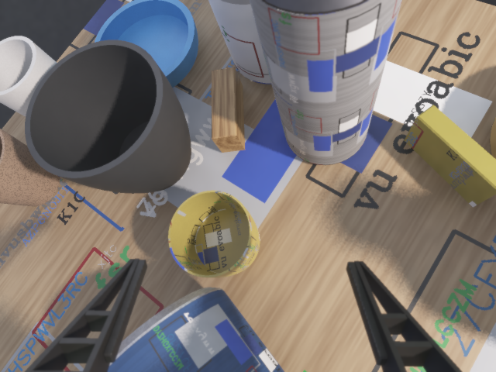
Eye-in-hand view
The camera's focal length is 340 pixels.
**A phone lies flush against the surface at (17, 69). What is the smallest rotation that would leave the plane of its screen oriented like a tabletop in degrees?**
90 deg

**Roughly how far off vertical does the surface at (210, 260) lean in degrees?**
90 deg

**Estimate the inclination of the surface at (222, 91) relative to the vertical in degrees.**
90 deg

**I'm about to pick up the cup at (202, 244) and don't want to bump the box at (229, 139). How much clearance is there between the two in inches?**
1.6 in

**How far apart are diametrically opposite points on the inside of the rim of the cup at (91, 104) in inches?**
3.0 in

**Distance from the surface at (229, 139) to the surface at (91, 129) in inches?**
3.7 in

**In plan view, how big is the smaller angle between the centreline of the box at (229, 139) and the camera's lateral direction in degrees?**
88 deg

